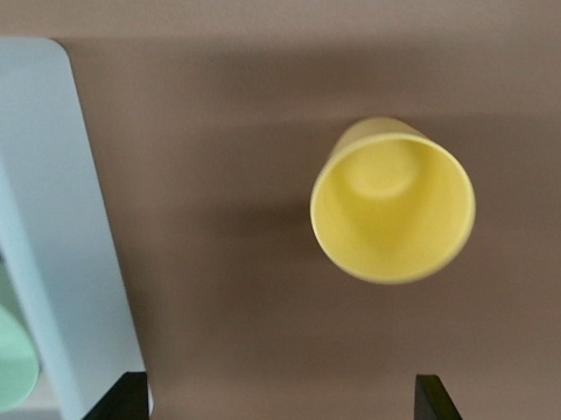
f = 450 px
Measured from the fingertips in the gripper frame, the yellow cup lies 62 mm to the right, 58 mm up and 132 mm forward.
